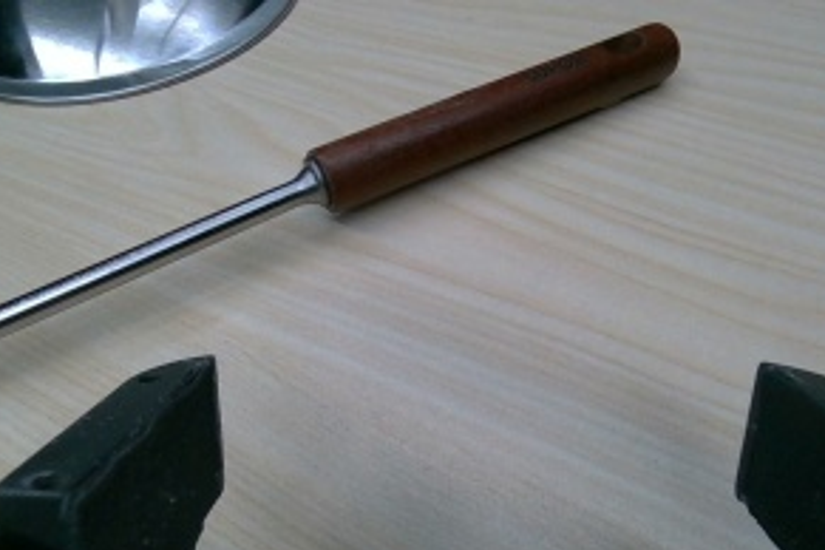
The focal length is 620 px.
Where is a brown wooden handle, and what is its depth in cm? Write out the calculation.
Location: (392, 154)
Opposite edges: (488, 86), (511, 144)
Span in pixels = sqrt((511 - 488)^2 + (144 - 86)^2) = 62 px
True span ≈ 1.7 cm
Depth = focal length * true span / span in pixels = 620 * 1.7 / 62 = 17.0 cm
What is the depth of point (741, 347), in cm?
14.0
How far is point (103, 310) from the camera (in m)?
0.16
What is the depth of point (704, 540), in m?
0.12
